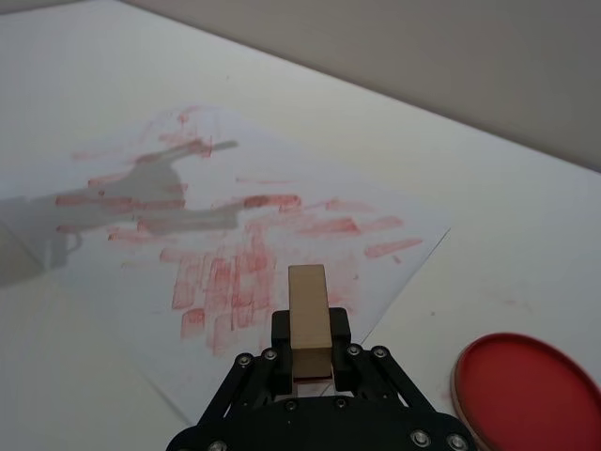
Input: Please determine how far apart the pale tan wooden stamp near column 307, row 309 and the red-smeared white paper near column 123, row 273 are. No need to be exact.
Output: About 13 cm.
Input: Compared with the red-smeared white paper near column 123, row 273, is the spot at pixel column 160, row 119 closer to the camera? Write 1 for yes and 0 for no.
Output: 0
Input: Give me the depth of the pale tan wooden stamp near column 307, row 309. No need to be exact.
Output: About 16 cm.
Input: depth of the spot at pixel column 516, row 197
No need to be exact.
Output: About 28 cm.
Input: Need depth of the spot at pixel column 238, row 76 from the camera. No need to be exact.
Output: About 43 cm.
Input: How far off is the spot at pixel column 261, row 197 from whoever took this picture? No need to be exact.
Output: About 27 cm.
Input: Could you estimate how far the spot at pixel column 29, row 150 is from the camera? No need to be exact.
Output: About 31 cm.
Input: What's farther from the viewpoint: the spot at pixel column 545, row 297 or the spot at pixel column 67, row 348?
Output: The spot at pixel column 545, row 297.
